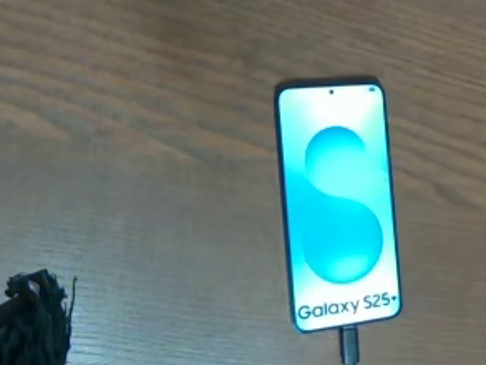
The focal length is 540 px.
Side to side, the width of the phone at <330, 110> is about 75 mm.
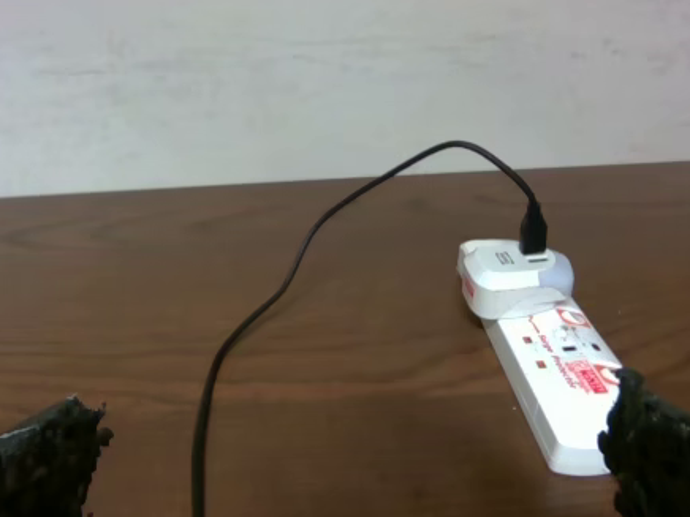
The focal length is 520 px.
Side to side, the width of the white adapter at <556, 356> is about 64 mm.
